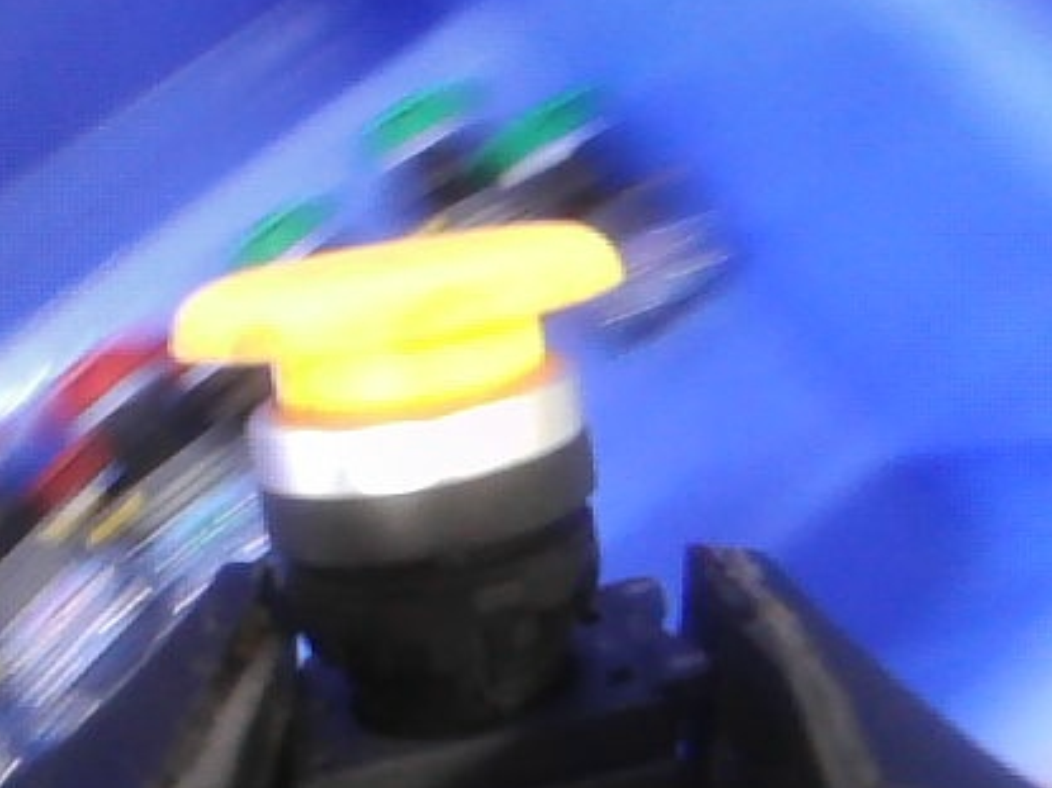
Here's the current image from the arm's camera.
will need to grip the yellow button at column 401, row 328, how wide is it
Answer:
About 1.3 cm
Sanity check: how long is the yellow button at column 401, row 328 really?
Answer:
About 3.1 cm
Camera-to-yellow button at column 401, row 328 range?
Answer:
About 9.1 cm
